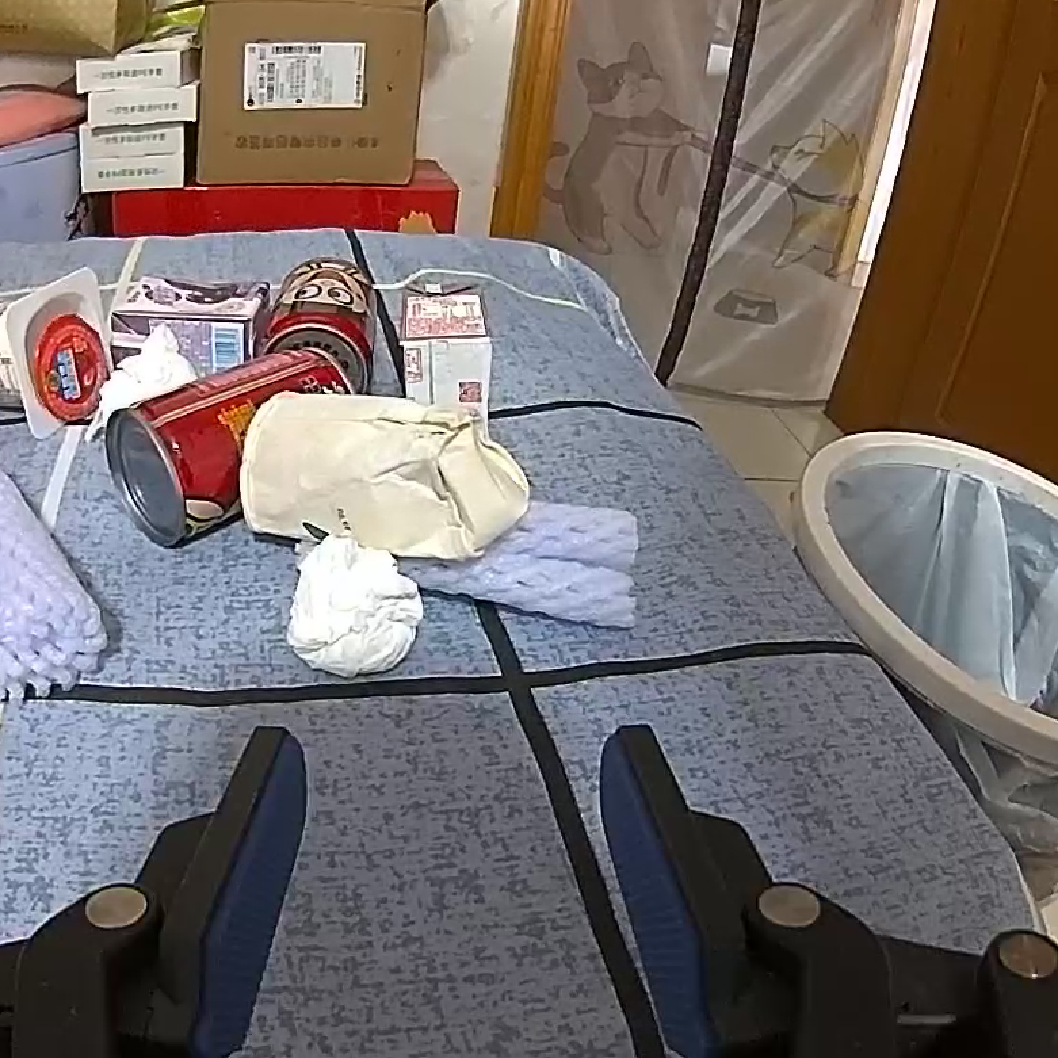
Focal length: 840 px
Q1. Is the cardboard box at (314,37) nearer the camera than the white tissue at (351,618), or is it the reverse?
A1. the white tissue

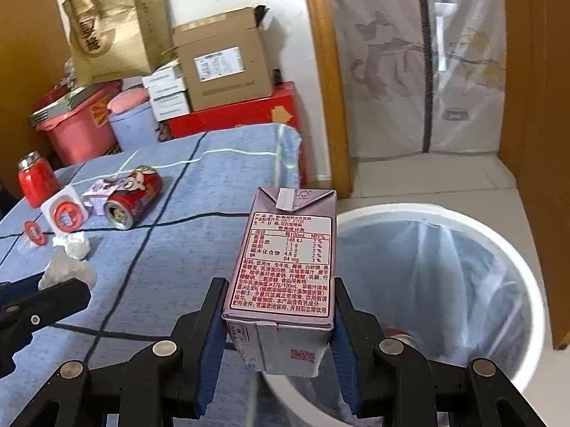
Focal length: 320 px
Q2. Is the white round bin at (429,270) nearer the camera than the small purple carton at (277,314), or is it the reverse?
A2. the small purple carton

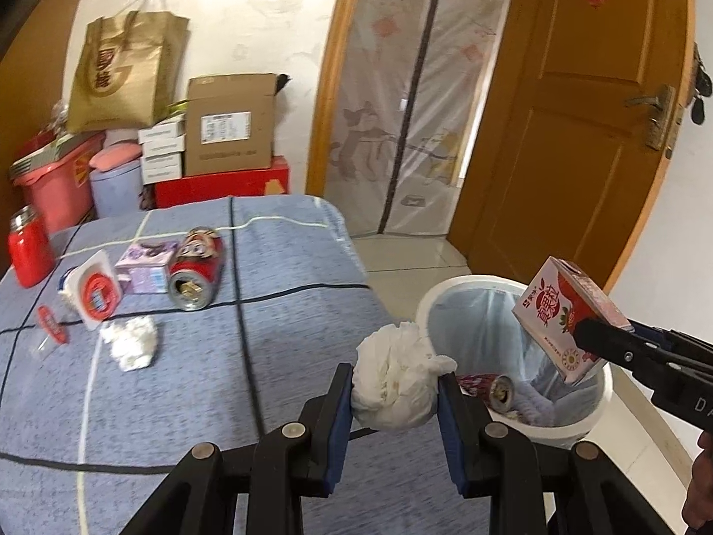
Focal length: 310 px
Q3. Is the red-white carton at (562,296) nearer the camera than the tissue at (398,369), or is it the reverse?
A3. the tissue

